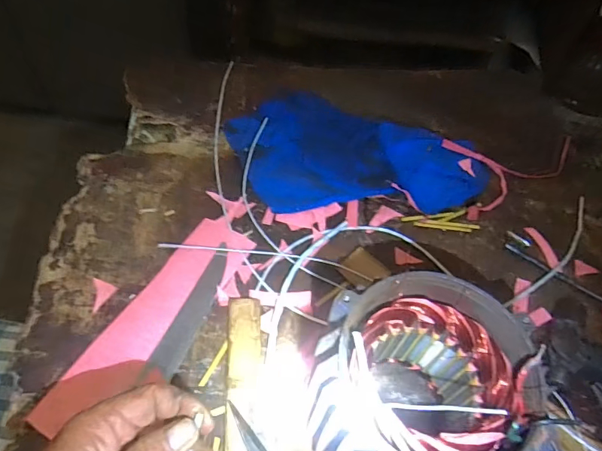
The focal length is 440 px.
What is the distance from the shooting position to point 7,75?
54.77 inches

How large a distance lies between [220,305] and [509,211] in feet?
1.315

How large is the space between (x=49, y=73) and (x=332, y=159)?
4.040 feet

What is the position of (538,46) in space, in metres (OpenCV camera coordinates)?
(0.760, -0.574, 1.392)

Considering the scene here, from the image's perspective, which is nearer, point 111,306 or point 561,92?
point 111,306

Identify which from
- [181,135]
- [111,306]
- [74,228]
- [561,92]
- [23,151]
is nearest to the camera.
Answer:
[111,306]

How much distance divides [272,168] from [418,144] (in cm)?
19.8

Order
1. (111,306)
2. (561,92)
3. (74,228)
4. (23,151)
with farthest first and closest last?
1. (561,92)
2. (23,151)
3. (74,228)
4. (111,306)

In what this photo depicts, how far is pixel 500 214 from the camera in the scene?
585mm

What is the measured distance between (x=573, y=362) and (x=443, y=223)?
0.698 ft

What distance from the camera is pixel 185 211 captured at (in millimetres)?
545

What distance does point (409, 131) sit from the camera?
59.2 cm

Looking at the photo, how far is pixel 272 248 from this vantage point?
524 millimetres

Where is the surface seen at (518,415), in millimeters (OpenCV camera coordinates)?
(148, 130, 299)

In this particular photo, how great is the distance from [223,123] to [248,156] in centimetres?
8.9

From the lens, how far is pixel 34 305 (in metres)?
0.453

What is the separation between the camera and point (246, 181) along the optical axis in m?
0.568

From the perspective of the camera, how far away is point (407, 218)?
0.570 meters

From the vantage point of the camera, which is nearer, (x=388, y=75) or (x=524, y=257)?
(x=524, y=257)

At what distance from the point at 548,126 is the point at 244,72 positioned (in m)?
0.535

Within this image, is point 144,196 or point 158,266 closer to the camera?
point 158,266

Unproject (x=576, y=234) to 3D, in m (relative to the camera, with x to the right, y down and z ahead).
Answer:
(0.367, 0.012, 0.582)

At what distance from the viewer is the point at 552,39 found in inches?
53.68
